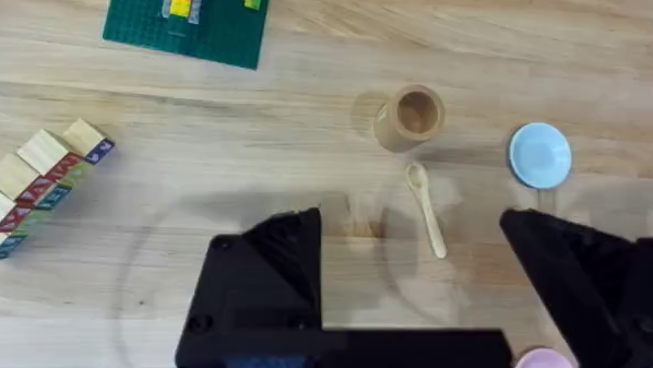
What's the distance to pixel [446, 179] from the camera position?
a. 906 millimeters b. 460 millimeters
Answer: b
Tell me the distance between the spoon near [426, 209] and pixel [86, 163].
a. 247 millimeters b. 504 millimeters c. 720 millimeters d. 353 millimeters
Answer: d
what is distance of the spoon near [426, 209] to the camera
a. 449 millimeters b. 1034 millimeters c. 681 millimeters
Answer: a
